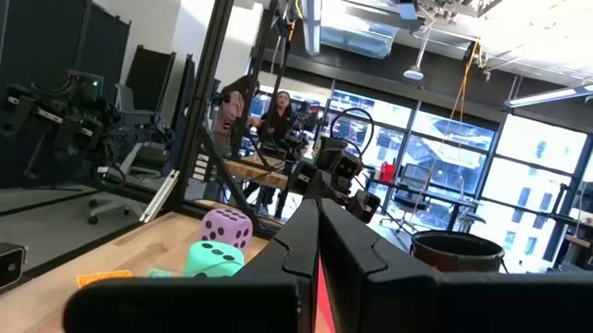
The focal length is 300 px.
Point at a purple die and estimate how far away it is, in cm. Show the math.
Location: (227, 227)
Edge pixels: (202, 221), (251, 234)
Apparent size = √((251 − 202)² + (234 − 221)²) = 51 px
True size ≈ 10.1 cm
Distance from the camera = focal length × true size ÷ apparent size = 300 × 10.1 ÷ 51 = 59.4 cm
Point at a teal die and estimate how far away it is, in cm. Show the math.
Location: (215, 260)
Edge pixels: (186, 259), (243, 259)
Apparent size = 243 − 186 = 57 px
True size ≈ 7.7 cm
Distance from the camera = focal length × true size ÷ apparent size = 300 × 7.7 ÷ 57 = 40.5 cm
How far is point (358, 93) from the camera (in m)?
4.675
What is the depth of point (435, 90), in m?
4.506
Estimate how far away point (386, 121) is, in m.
4.638
